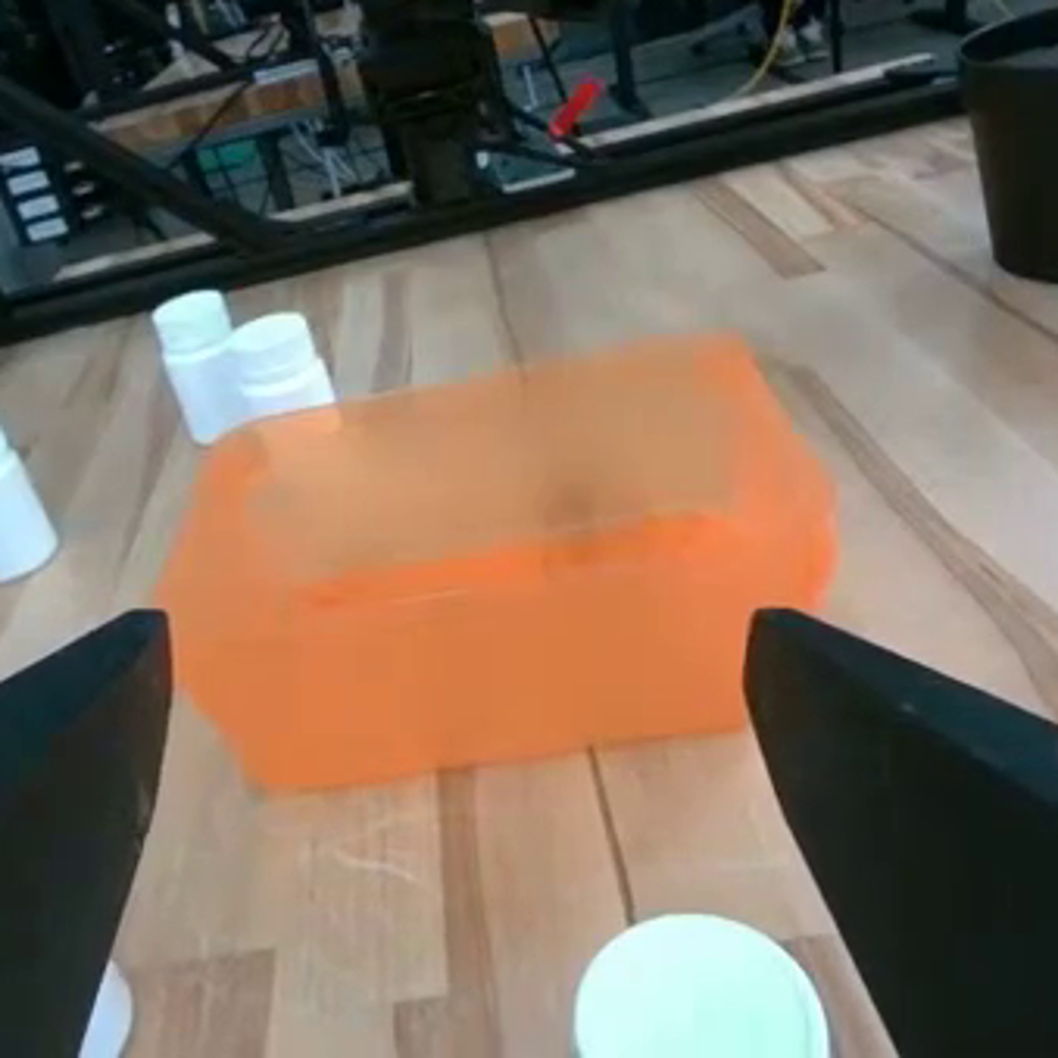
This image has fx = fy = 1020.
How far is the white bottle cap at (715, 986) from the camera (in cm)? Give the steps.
True span ≈ 3.3 cm
Edges: (582, 986), (809, 986)
Span in the image = 809 − 582 = 227 px
Distance = focal length × true span / span in the image = 1020 × 3.3 / 227 = 14.8 cm
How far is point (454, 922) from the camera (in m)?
0.254
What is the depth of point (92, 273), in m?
0.790
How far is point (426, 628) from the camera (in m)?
0.259
